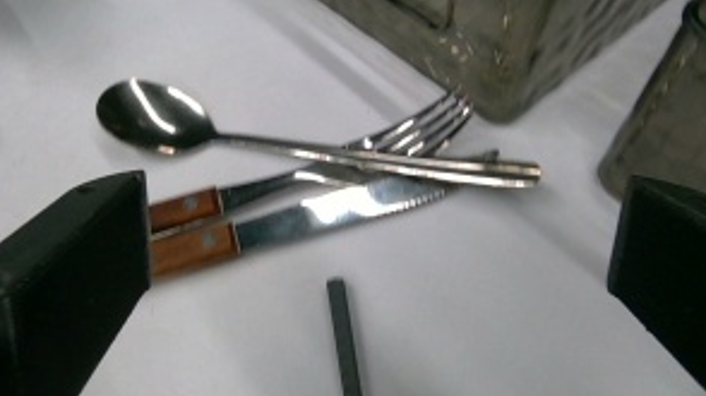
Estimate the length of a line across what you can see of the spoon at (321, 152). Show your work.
Actual size ≈ 15.9 cm
Endpoints: (97, 105), (470, 184)
Size in the image = √((470 − 97)² + (184 − 105)²) = 381 px
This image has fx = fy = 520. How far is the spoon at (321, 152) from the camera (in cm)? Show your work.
Distance from the camera = focal length × actual size ÷ size in the image = 520 × 15.9 ÷ 381 = 21.7 cm
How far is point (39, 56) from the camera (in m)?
0.28
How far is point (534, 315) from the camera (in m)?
0.17
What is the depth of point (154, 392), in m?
0.17
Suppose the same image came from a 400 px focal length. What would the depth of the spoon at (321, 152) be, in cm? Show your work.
Distance from the camera = focal length × actual size ÷ size in the image = 400 × 15.9 ÷ 381 = 16.7 cm
